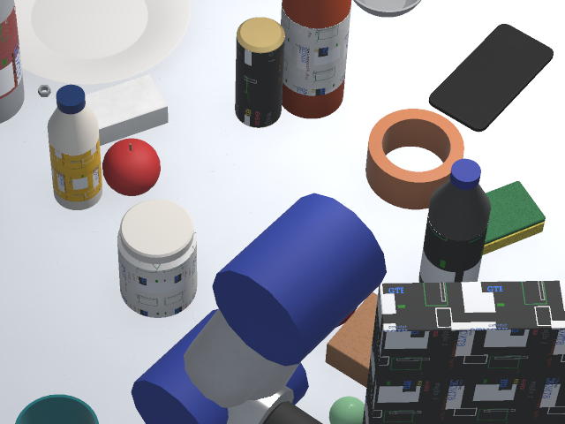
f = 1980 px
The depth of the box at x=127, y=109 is 2.2 metres.
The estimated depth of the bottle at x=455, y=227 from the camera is 2.0 metres.
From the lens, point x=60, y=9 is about 2.3 metres away.
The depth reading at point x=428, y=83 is 2.3 metres.
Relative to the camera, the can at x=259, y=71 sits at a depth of 2.2 metres.
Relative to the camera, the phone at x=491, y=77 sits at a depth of 2.3 metres.
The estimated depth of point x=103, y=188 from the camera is 2.2 metres.
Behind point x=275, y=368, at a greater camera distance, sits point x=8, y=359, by 0.3 metres.
